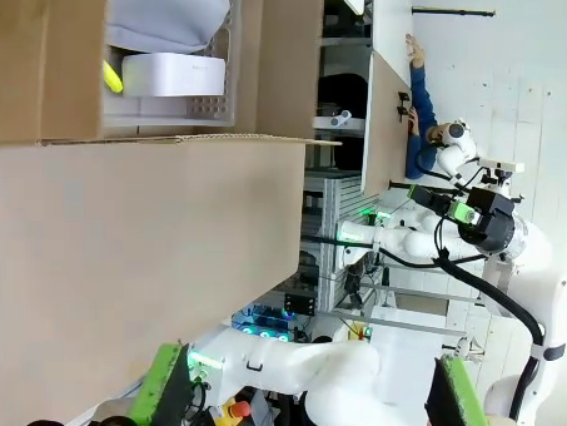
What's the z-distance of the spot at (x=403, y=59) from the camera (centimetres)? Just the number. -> 226.4
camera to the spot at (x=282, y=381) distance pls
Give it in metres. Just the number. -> 0.863
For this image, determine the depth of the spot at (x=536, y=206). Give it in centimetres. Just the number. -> 280.3
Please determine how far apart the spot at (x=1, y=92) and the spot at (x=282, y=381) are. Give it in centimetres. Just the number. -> 73.7
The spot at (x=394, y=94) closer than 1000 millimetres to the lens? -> No
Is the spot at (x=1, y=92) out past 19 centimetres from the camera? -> Yes
